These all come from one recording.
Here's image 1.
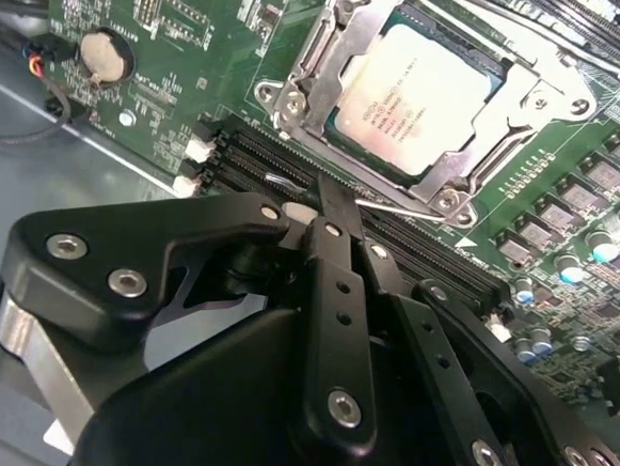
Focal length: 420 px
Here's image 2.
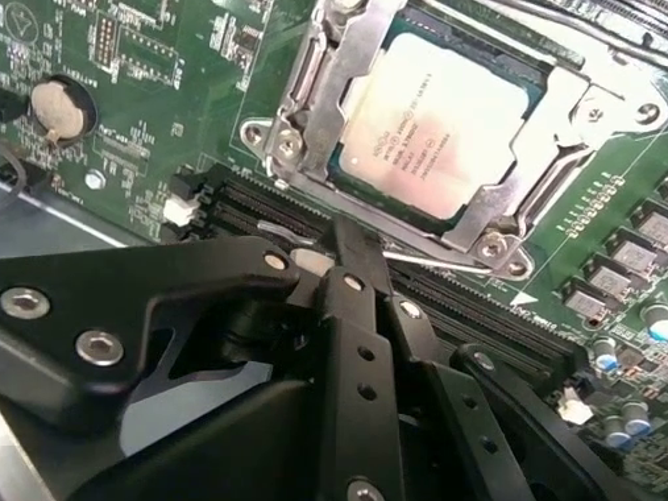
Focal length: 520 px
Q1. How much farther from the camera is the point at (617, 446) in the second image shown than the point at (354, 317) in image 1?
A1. 105 mm

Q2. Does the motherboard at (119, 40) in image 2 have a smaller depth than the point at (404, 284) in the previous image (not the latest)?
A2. No

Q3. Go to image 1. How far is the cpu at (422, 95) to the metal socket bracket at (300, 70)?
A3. 44 mm

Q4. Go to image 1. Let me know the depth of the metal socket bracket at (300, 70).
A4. 152 mm

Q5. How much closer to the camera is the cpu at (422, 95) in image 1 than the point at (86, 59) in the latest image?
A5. 27 mm

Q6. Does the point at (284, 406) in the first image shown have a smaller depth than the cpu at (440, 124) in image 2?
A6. Yes

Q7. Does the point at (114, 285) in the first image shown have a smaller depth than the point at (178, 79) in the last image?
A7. Yes

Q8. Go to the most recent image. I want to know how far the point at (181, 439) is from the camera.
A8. 67 mm

